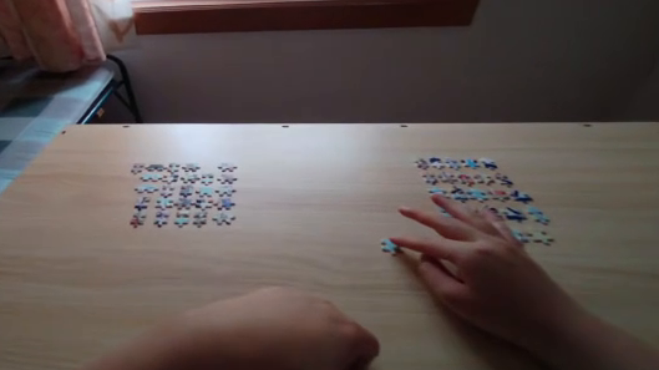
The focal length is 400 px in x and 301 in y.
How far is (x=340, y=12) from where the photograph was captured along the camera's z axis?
1.027 metres

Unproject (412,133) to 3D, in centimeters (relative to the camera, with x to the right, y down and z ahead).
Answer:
(11.7, -10.2, 62.2)

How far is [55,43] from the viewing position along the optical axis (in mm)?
802

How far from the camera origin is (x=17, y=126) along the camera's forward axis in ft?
2.425

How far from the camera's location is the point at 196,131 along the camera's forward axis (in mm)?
587

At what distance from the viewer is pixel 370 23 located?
1.066 metres

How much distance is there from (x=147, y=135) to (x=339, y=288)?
0.386 m

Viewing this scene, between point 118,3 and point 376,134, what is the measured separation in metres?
0.859

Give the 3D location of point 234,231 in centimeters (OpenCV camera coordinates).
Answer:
(-10.1, 6.6, 43.0)

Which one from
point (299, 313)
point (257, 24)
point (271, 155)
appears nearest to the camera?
point (299, 313)

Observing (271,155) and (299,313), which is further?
(271,155)

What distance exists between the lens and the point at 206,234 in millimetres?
422

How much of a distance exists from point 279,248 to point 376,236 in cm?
10.0

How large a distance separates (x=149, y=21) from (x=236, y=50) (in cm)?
27.1

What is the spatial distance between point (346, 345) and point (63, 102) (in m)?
0.943

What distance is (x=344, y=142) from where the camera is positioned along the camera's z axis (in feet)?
1.935

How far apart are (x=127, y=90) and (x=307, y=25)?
60.4 centimetres

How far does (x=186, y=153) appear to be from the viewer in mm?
533

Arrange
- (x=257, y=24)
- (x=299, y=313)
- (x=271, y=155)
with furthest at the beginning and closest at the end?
(x=257, y=24) → (x=271, y=155) → (x=299, y=313)

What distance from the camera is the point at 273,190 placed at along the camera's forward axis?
0.490 metres

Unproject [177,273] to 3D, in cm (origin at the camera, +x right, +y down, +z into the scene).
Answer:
(-14.2, 11.1, 37.7)
